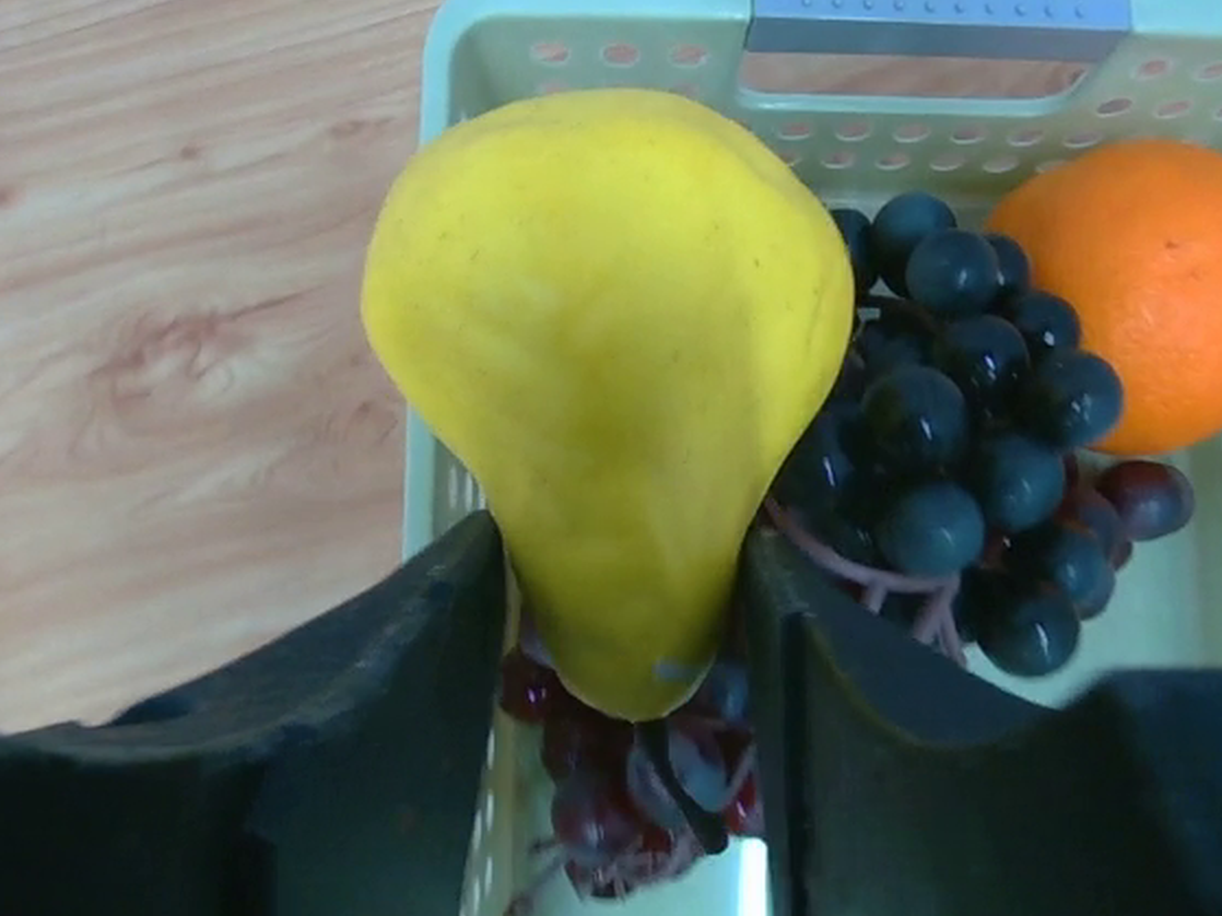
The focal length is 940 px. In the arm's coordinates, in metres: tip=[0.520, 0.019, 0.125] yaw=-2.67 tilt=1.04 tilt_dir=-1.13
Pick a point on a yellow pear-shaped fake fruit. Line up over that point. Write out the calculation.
Yellow pear-shaped fake fruit: at (617, 342)
Going straight down, the gripper lands at: (622, 536)
Error right in the picture: about -0.001 m
Error up in the picture: about 0.021 m
Picture right, in the arm's axes = (cos(yaw), sin(yaw)) = (cos(-2.67), sin(-2.67)) = (-0.891, -0.454)
Picture up, in the arm's axes = (-sin(yaw), cos(yaw)) = (0.454, -0.891)
Move = error right * picture right + error up * picture up = -0.001 * (-0.891, -0.454) + 0.021 * (0.454, -0.891) = (0.010, -0.018) m
New position = tip + move = (0.520, 0.019) + (0.010, -0.018) = (0.530, 0.001) m
Distance to move = sqrt(0.010^2 + (-0.018)^2) = 0.021 m
Lined up before the move (within 0.02 m)? 0.021 >= 0.02, so no
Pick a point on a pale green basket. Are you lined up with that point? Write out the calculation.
Pale green basket: at (934, 9)
Going straight down, the gripper lands at: (622, 536)
Error right in the picture: about 0.062 m
Error up in the picture: about 0.106 m
Picture right, in the arm's axes = (cos(yaw), sin(yaw)) = (cos(-2.67), sin(-2.67)) = (-0.891, -0.454)
Picture up, in the arm's axes = (-sin(yaw), cos(yaw)) = (0.454, -0.891)
Move = error right * picture right + error up * picture up = 0.062 * (-0.891, -0.454) + 0.106 * (0.454, -0.891) = (-0.007, -0.123) m
New position = tip + move = (0.520, 0.019) + (-0.007, -0.123) = (0.513, -0.104) m
Distance to move = sqrt((-0.007)^2 + (-0.123)^2) = 0.123 m
Lined up (within 0.02 m)? 0.123 >= 0.02, so no
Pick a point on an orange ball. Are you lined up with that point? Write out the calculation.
Orange ball: at (1153, 294)
Going straight down, the gripper lands at: (622, 536)
Error right in the picture: about 0.111 m
Error up in the picture: about 0.052 m
Picture right, in the arm's axes = (cos(yaw), sin(yaw)) = (cos(-2.67), sin(-2.67)) = (-0.891, -0.454)
Picture up, in the arm's axes = (-sin(yaw), cos(yaw)) = (0.454, -0.891)
Move = error right * picture right + error up * picture up = 0.111 * (-0.891, -0.454) + 0.052 * (0.454, -0.891) = (-0.075, -0.097) m
New position = tip + move = (0.520, 0.019) + (-0.075, -0.097) = (0.445, -0.078) m
Distance to move = sqrt((-0.075)^2 + (-0.097)^2) = 0.123 m
Lined up (within 0.02 m)? 0.123 >= 0.02, so no
